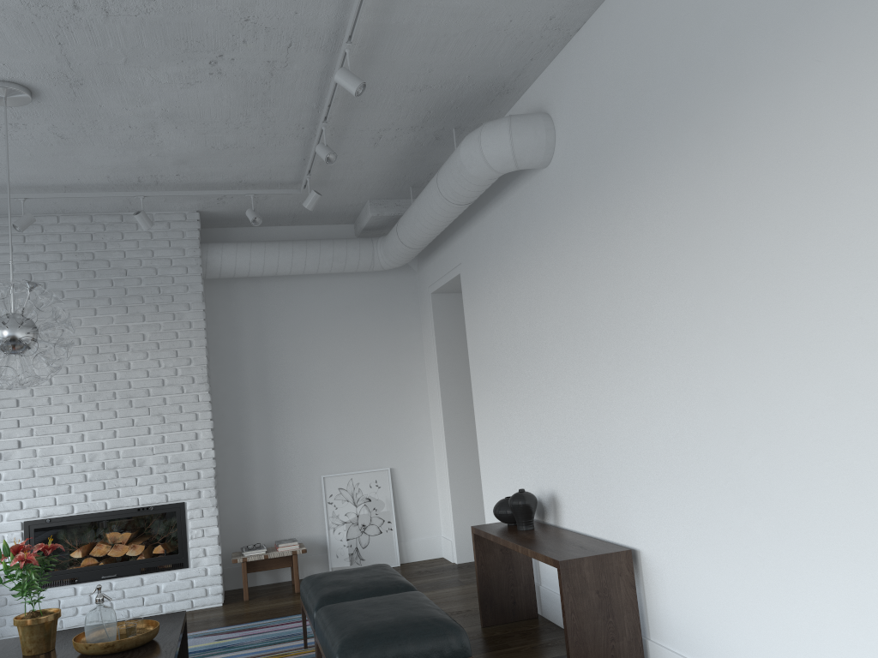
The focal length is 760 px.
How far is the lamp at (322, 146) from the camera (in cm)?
459.0
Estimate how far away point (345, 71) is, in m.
3.60
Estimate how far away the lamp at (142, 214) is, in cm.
559.2
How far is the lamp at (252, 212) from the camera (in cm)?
580.3
